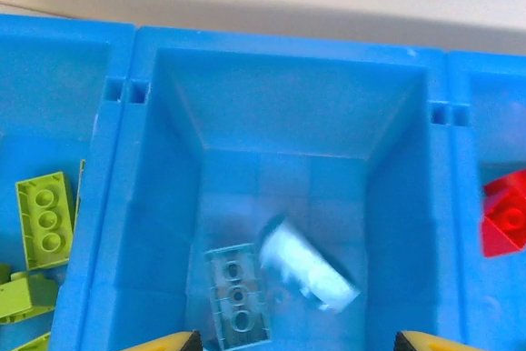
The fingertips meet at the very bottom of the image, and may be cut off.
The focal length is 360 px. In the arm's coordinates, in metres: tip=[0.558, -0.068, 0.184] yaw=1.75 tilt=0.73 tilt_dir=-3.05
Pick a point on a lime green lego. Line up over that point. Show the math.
Lime green lego: pixel (45, 198)
Going straight down, the gripper lands at: (279, 331)
Offset right in the image ~ -0.163 m
Offset up in the image ~ 0.089 m
Image right, in the arm's axes = (cos(yaw), sin(yaw)) = (cos(1.75), sin(1.75)) = (-0.178, 0.984)
Image up, in the arm's axes = (-sin(yaw), cos(yaw)) = (-0.984, -0.178)
Move = offset right * image right + offset up * image up = -0.163 * (-0.178, 0.984) + 0.089 * (-0.984, -0.178) = (-0.059, -0.176) m
Target = tip + move = (0.558, -0.068) + (-0.059, -0.176) = (0.499, -0.244) m
Distance to move = sqrt((-0.059)**2 + (-0.176)**2) = 0.186 m
Lined up before moving (within 0.02 m)? 0.186 >= 0.02, so no
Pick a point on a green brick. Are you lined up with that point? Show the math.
Green brick: pixel (27, 296)
Going straight down, the gripper lands at: (279, 331)
Offset right in the image ~ -0.152 m
Offset up in the image ~ 0.021 m
Image right, in the arm's axes = (cos(yaw), sin(yaw)) = (cos(1.75), sin(1.75)) = (-0.178, 0.984)
Image up, in the arm's axes = (-sin(yaw), cos(yaw)) = (-0.984, -0.178)
Move = offset right * image right + offset up * image up = -0.152 * (-0.178, 0.984) + 0.021 * (-0.984, -0.178) = (0.006, -0.153) m
Target = tip + move = (0.558, -0.068) + (0.006, -0.153) = (0.564, -0.221) m
Distance to move = sqrt(0.006**2 + (-0.153)**2) = 0.153 m
Lined up (within 0.02 m)? 0.153 >= 0.02, so no
